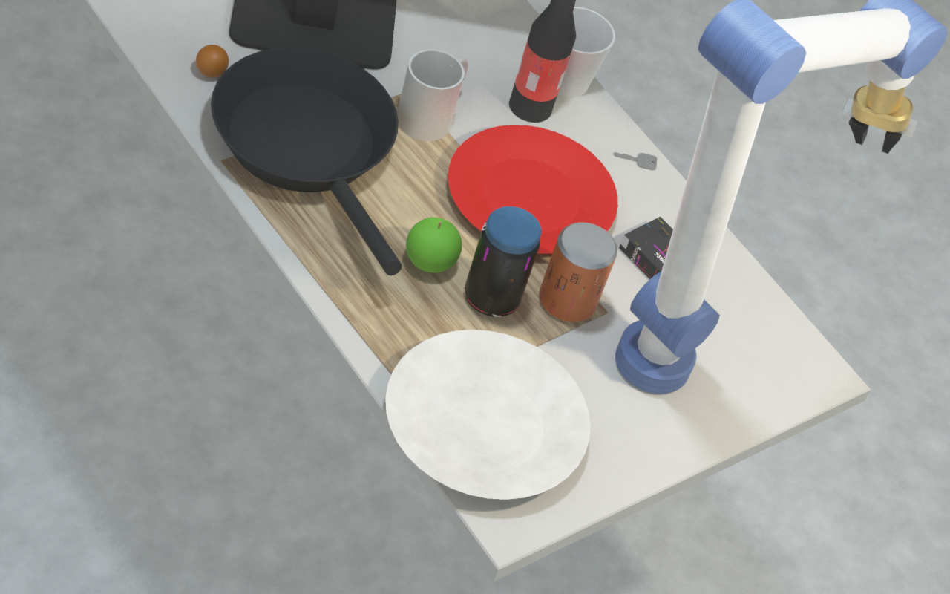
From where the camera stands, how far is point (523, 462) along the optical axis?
2.246 meters

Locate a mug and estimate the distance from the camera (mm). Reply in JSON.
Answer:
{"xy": [430, 93], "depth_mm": 2489}

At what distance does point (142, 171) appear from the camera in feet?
11.337

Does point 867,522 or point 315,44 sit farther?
point 867,522

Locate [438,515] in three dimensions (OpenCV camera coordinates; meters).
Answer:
(-0.059, 0.349, 3.113)

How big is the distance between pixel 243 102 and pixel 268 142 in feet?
0.248

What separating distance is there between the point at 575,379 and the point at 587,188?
1.023ft

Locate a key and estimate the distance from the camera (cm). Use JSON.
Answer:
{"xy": [641, 160], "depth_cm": 261.1}

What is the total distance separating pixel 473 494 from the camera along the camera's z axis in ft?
7.144

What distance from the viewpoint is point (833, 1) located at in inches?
163.89

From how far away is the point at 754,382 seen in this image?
2.403 meters

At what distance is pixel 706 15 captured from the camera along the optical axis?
404.8cm

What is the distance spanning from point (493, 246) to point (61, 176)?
1.349 meters

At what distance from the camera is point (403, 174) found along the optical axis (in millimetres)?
2507

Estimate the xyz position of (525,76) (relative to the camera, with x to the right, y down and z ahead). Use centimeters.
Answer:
(6.7, -29.1, 256.9)

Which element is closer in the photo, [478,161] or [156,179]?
[478,161]

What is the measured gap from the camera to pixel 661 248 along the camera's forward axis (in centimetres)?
248.0

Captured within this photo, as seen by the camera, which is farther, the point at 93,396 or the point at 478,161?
the point at 93,396

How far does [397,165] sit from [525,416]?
41.6 centimetres
